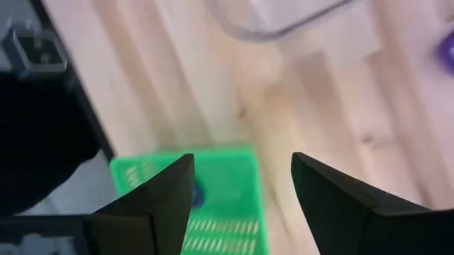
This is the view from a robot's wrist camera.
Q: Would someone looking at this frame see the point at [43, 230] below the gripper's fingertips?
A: yes
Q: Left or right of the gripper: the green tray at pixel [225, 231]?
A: left
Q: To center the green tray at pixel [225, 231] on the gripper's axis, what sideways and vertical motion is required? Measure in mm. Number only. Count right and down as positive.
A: (-10, 140)
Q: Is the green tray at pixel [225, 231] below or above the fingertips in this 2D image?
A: below
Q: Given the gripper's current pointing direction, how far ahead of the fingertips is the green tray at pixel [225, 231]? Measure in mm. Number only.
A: 101
